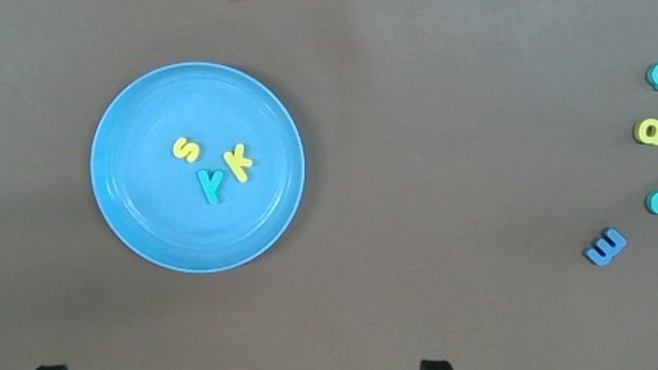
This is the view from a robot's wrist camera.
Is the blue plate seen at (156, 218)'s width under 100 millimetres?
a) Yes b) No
b)

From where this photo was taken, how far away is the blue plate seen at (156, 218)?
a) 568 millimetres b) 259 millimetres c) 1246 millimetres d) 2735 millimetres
a)

